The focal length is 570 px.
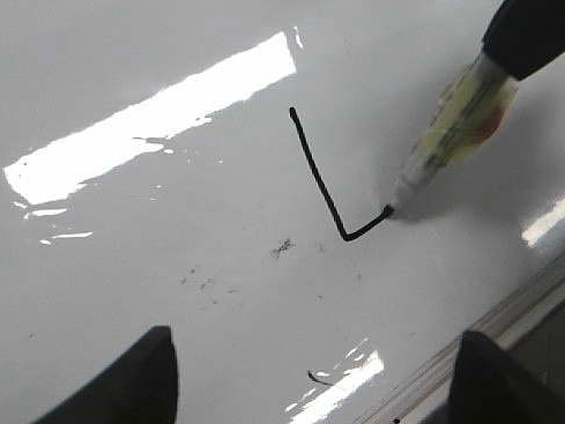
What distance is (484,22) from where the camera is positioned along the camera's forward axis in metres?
0.33

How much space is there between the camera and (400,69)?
307 millimetres

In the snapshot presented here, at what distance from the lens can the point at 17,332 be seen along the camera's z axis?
0.757 ft

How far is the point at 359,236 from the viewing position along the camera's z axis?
0.27 meters

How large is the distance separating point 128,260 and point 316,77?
0.13 metres

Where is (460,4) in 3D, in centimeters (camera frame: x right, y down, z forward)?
(10.4, -12.2, 33.0)

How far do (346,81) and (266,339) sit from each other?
13.8 cm

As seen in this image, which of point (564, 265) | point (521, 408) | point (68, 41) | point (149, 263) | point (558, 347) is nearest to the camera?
point (521, 408)

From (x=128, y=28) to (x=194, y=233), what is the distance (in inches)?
4.13

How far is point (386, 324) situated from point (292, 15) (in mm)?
166

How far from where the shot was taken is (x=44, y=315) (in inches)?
9.21

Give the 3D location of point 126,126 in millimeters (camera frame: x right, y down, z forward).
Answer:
(-70, -39, 263)

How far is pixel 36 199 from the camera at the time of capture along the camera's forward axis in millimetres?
245

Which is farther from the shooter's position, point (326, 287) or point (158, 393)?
point (326, 287)

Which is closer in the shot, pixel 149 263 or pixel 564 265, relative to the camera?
pixel 149 263

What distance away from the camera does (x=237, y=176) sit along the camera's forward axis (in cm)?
26.8

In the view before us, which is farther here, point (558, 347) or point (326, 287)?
point (558, 347)

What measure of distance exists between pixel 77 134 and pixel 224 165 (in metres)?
0.07

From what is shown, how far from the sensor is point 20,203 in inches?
9.58

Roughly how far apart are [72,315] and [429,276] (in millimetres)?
161

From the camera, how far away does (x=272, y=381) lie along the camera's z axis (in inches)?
9.66

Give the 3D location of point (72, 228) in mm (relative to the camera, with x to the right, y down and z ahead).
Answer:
(-87, 7, 244)

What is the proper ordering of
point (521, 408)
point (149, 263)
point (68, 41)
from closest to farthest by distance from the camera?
1. point (521, 408)
2. point (149, 263)
3. point (68, 41)
